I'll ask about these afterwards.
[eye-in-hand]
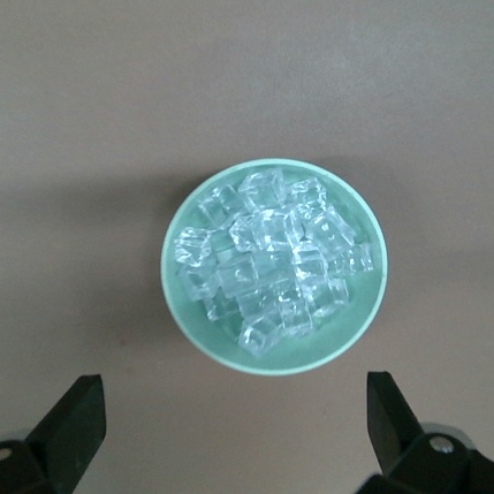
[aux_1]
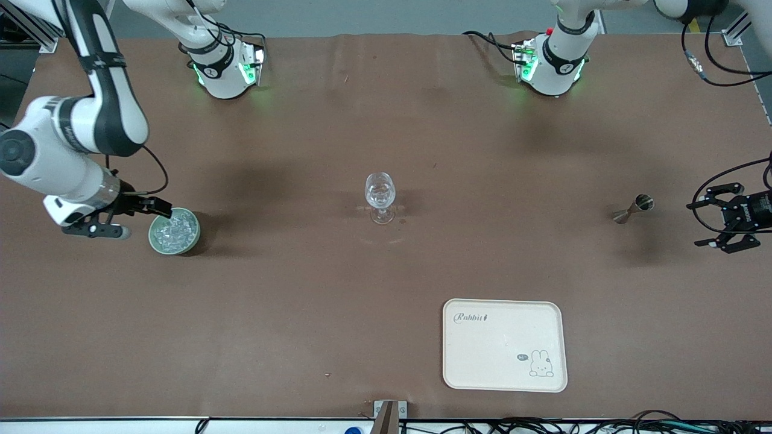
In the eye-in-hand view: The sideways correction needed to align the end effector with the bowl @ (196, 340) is 0.03 meters to the left.
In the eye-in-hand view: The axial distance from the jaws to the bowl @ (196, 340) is 0.10 meters.
